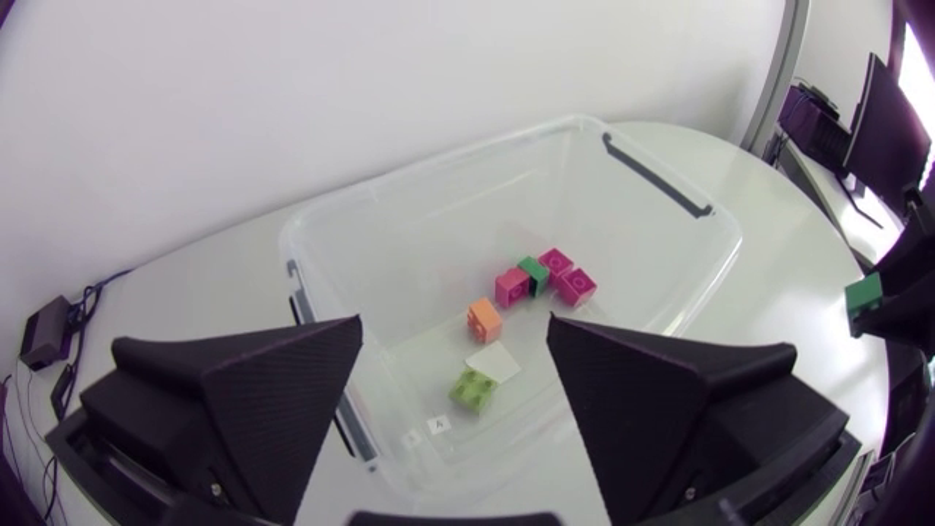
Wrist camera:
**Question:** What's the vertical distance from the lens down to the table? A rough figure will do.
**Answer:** 0.31 metres

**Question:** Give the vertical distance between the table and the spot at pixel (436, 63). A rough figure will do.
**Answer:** 0.16 metres

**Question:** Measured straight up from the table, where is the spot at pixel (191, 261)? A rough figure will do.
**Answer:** 0.00 metres

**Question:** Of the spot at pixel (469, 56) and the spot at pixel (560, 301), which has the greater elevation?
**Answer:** The spot at pixel (469, 56)

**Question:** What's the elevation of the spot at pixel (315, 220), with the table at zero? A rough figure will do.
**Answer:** 0.17 metres

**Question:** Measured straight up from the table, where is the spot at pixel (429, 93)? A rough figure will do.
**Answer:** 0.12 metres

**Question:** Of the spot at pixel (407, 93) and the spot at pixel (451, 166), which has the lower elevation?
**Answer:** The spot at pixel (407, 93)

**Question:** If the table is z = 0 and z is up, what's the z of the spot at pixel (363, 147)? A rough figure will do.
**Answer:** 0.05 metres

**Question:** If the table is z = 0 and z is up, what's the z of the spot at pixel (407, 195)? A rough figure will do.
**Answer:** 0.16 metres

